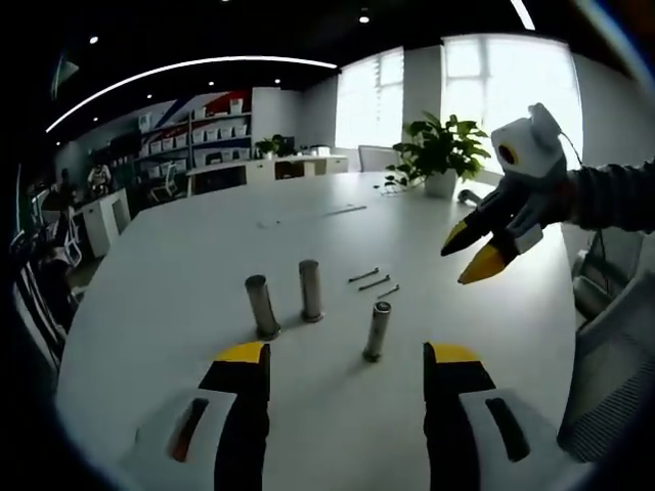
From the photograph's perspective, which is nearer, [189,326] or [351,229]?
[189,326]

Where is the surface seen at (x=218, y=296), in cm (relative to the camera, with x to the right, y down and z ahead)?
(-15.9, 5.9, 24.2)

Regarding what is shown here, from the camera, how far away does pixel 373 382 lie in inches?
6.15

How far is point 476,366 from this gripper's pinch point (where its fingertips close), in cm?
7.1

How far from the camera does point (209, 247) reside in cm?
35.9

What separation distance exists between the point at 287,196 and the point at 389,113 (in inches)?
125.71

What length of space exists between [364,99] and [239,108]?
2951 mm

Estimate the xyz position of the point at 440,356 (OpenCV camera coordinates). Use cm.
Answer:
(4.6, 5.0, 8.6)

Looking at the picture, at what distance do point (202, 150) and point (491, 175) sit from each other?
211.82 inches

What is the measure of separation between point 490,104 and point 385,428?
2.906 meters

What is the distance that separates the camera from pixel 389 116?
298.7 cm

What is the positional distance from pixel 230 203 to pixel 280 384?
2.087ft

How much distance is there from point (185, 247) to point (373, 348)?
398mm

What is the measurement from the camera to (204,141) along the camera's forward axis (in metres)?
3.658

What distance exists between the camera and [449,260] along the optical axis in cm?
34.5

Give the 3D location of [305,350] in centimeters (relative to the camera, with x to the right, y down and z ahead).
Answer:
(-3.4, 9.4, 18.5)

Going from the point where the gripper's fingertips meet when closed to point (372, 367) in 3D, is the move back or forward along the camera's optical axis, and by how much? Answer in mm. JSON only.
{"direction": "forward", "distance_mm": 54}

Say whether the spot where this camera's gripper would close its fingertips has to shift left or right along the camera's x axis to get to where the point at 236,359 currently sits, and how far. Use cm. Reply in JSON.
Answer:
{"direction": "left", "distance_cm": 5.1}

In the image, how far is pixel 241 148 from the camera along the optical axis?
4297mm

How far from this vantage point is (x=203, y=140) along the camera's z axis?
3.634 metres

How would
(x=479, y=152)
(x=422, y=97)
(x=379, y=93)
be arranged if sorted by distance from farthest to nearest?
(x=379, y=93) > (x=422, y=97) > (x=479, y=152)

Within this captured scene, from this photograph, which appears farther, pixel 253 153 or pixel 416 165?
pixel 253 153

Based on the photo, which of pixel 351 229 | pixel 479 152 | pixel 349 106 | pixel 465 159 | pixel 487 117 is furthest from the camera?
pixel 349 106

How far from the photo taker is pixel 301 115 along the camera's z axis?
4989 millimetres

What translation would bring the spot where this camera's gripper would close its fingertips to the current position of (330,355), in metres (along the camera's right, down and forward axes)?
(-0.015, 0.038, 0.066)

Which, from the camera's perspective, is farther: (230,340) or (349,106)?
(349,106)

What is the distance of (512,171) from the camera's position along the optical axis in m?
0.163
